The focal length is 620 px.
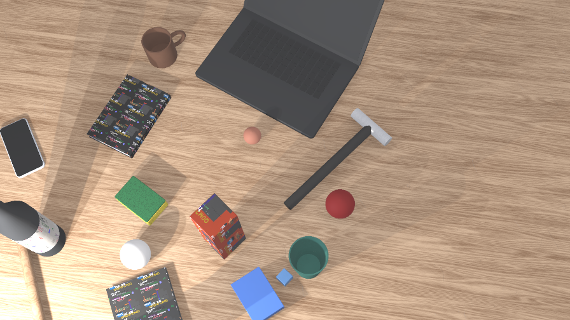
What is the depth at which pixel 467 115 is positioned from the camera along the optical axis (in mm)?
1506

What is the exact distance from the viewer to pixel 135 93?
1538mm

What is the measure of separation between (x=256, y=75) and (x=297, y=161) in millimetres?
247

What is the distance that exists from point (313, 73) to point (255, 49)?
162 mm

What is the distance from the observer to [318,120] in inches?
59.12

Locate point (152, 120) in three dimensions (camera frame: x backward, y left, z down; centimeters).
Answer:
(-151.0, 32.0, -9.6)

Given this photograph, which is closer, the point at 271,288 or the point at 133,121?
the point at 271,288

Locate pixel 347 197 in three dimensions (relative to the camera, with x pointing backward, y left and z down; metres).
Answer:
(-1.376, -0.139, 0.084)

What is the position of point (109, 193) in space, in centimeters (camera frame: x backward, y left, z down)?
(-146.5, 41.2, 8.0)

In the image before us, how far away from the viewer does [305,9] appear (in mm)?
1538

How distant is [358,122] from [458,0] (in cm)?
44.7

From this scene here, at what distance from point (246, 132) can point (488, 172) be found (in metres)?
0.574

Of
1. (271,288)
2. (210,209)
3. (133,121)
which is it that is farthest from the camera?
(133,121)

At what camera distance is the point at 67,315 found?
1.366 meters

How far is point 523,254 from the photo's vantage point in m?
1.380

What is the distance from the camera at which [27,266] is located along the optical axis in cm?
138.3

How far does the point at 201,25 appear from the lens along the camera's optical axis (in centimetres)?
162.5

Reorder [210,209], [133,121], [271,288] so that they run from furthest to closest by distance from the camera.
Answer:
[133,121] > [271,288] > [210,209]

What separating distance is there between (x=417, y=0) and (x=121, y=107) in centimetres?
80.6

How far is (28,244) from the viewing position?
4.294 feet

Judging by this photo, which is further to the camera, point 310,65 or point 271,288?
point 310,65

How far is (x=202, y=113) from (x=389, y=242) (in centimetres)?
54.7
